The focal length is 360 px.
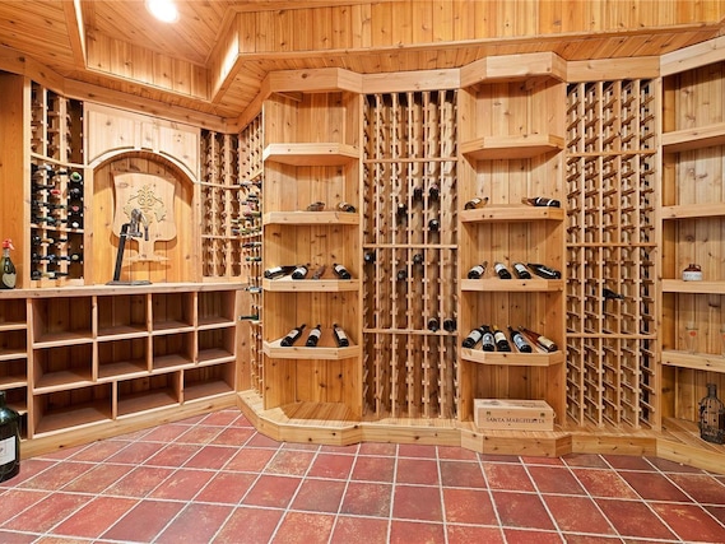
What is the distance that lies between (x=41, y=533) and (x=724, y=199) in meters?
4.25

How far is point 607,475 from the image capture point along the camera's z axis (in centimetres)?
204

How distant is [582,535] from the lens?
1.58m

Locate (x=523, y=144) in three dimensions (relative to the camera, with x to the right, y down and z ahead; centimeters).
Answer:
(106, -84, 234)

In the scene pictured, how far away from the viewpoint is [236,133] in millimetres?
3459

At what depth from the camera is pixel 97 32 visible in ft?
8.95

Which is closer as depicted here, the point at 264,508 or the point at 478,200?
the point at 264,508

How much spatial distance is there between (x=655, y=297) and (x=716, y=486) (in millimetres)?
1106

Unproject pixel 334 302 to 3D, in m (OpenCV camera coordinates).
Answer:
(-0.21, 0.24, 2.86)

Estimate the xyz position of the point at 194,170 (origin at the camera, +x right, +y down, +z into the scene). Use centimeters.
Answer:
(-148, -91, 330)

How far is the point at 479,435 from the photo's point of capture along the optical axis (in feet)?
7.68

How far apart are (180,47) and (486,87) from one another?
2.40m

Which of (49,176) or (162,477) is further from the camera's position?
(49,176)

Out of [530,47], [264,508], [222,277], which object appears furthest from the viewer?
[222,277]

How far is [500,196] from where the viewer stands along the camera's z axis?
8.69ft

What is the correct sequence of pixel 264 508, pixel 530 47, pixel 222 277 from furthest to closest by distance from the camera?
1. pixel 222 277
2. pixel 530 47
3. pixel 264 508

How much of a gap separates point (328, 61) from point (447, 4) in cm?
85

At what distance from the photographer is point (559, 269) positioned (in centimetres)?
243

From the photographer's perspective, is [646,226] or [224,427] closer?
[646,226]

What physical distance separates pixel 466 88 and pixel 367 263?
56.6 inches

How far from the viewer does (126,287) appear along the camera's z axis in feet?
8.78

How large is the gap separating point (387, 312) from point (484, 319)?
729 millimetres

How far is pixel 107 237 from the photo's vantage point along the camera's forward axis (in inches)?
119
